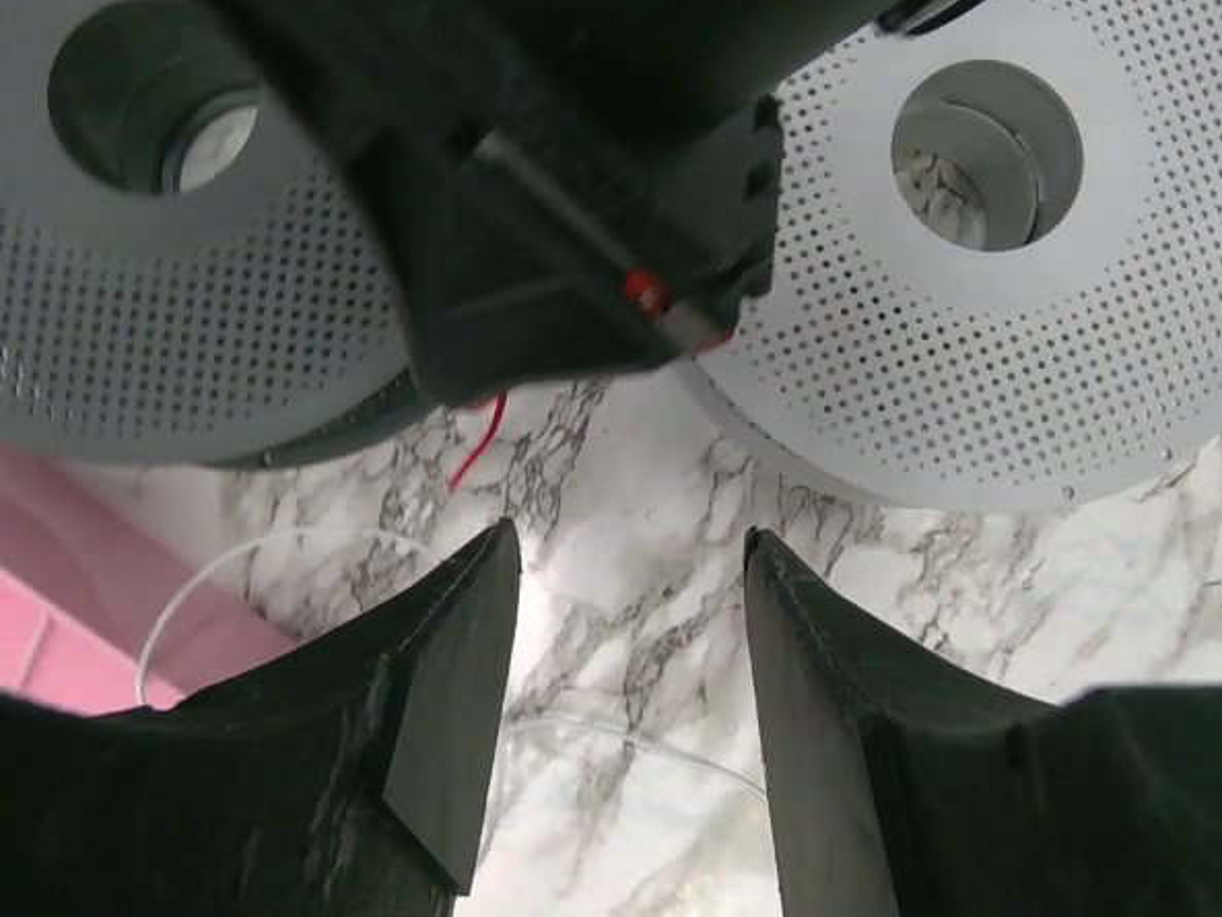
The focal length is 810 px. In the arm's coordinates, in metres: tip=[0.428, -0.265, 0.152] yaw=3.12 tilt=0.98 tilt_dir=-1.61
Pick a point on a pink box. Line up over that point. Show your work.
Pink box: pixel (89, 582)
Spot straight below the gripper: (640, 542)
Gap right in the picture ≈ -0.151 m
Gap up in the picture ≈ -0.009 m
Picture right, in the arm's axes = (cos(yaw), sin(yaw)) = (cos(3.12), sin(3.12)) = (-1.000, 0.022)
Picture up, in the arm's axes = (-sin(yaw), cos(yaw)) = (-0.022, -1.000)
Move = gap right × picture right + gap up × picture up = -0.151 × (-1.000, 0.022) + (-0.009) × (-0.022, -1.000) = (0.151, 0.006) m
Target = tip + move = (0.428, -0.265) + (0.151, 0.006) = (0.579, -0.259) m
Length of the move = √(0.151² + 0.006²) = 0.151 m
Already lined up (within 0.02 m)? 0.151 ≥ 0.02, so no
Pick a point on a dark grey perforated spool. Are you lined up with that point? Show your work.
Dark grey perforated spool: pixel (922, 371)
Spot straight below the gripper: (640, 542)
Gap right in the picture ≈ 0.077 m
Gap up in the picture ≈ 0.046 m
Picture right, in the arm's axes = (cos(yaw), sin(yaw)) = (cos(3.12), sin(3.12)) = (-1.000, 0.022)
Picture up, in the arm's axes = (-sin(yaw), cos(yaw)) = (-0.022, -1.000)
Move = gap right × picture right + gap up × picture up = 0.077 × (-1.000, 0.022) + 0.046 × (-0.022, -1.000) = (-0.078, -0.044) m
Target = tip + move = (0.428, -0.265) + (-0.078, -0.044) = (0.350, -0.309) m
Length of the move = √((-0.078)² + (-0.044)²) = 0.090 m
Lined up (within 0.02 m)? 0.090 ≥ 0.02, so no
